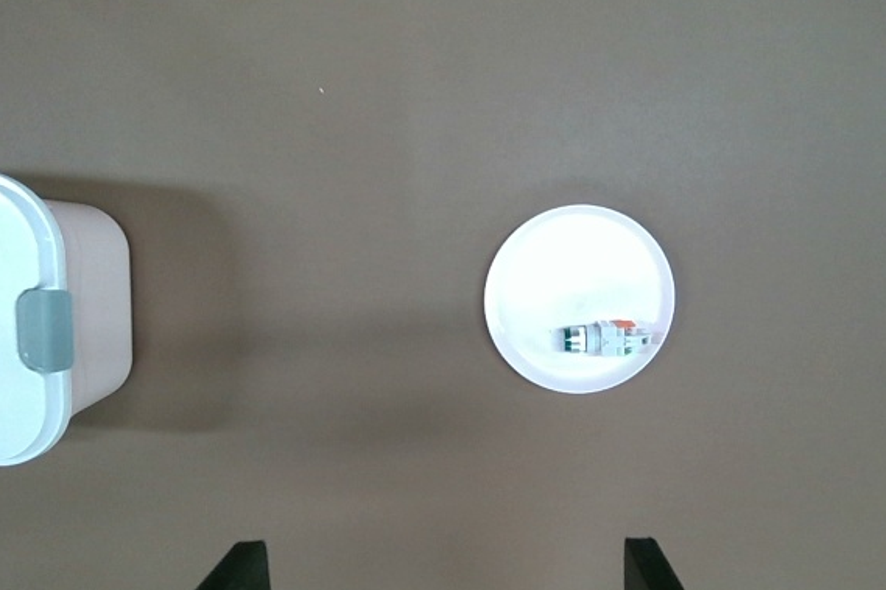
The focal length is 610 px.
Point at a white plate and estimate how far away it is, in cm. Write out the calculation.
Location: (581, 265)
Edge pixels: (485, 299), (673, 299)
Size in the image = 673 - 485 = 188 px
Actual size ~ 18.4 cm
Depth = focal length * actual size / size in the image = 610 * 18.4 / 188 = 59.7 cm
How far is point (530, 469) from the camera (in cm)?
63.5
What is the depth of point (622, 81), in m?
0.568
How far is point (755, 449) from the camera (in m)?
0.623
